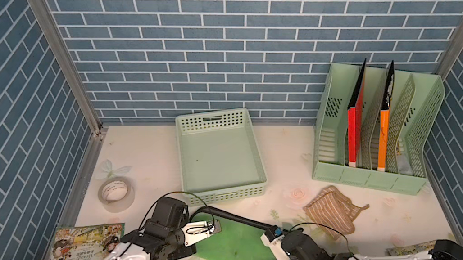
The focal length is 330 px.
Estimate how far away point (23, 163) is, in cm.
85.4
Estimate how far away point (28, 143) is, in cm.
87.3
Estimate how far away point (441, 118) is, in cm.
110.1
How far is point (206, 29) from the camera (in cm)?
97.4
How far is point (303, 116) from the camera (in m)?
1.244
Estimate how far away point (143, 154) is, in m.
1.151
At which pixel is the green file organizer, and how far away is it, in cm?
(380, 122), 86.7 cm
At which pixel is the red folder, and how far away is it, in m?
(354, 117), 0.888 m
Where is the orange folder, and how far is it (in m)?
(385, 111), 0.847 m
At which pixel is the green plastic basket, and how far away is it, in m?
(220, 160), 1.127 m
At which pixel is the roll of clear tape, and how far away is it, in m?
(117, 195), 1.030 m
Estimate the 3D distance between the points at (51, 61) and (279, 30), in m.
0.688
